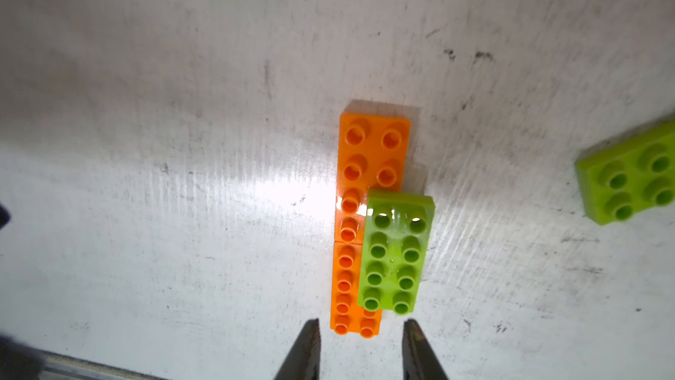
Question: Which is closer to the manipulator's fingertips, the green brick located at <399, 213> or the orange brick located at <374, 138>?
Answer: the green brick

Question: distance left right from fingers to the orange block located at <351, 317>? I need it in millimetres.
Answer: left by 4 mm

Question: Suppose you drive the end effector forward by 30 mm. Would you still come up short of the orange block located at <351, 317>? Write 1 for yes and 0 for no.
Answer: 1

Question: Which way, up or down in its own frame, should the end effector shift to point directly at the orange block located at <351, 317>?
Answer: down

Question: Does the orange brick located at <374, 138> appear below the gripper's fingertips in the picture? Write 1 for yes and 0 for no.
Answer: 0

